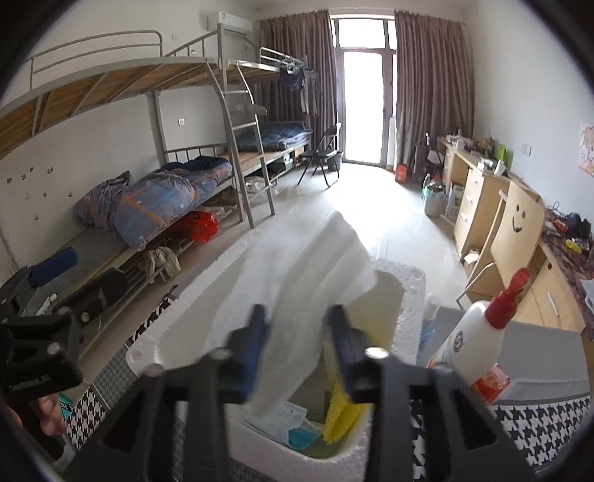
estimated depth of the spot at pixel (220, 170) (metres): 1.6
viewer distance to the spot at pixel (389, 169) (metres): 3.3
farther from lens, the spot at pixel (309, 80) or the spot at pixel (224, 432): spot at pixel (309, 80)
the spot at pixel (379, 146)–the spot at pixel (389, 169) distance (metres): 0.4
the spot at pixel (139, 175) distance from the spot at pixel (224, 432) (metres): 2.5
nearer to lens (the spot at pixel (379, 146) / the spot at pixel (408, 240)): spot at pixel (408, 240)
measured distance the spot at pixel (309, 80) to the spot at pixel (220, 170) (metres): 2.2
